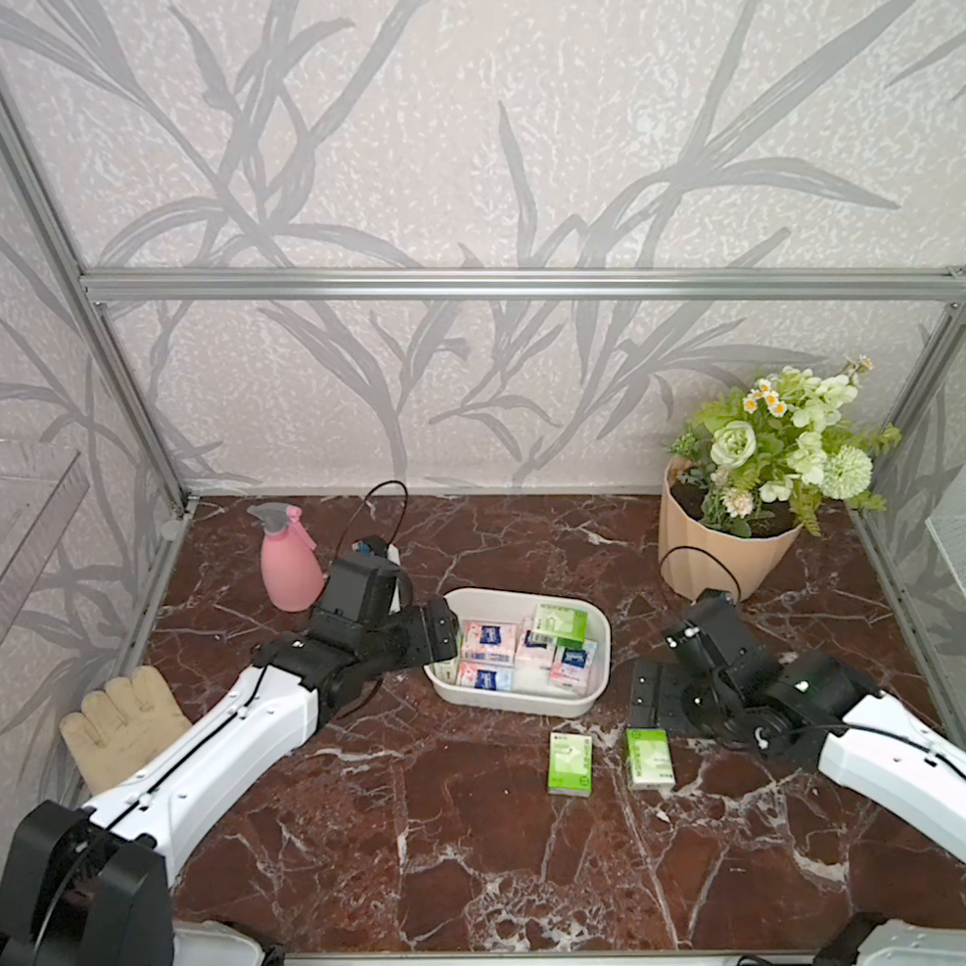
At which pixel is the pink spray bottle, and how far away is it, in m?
(293, 578), 1.047 m
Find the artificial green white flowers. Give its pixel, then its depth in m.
(754, 448), 0.897 m
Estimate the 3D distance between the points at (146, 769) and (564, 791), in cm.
53.6
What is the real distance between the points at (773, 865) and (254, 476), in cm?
97.7
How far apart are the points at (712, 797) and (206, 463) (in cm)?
94.2
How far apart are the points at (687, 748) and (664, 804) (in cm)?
8.5
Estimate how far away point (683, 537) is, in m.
0.976
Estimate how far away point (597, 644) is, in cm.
101.3
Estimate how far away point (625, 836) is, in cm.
86.6
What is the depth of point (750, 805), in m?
0.890
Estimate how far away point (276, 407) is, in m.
1.136
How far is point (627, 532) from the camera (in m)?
1.184
